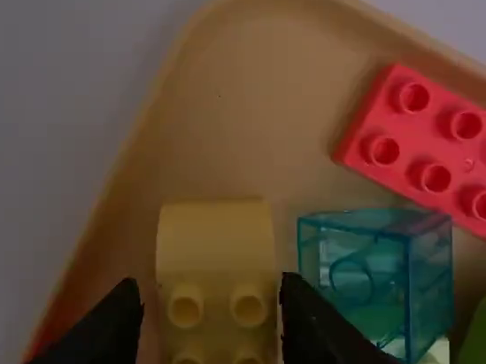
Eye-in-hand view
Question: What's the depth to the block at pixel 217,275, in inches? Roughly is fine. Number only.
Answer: 3

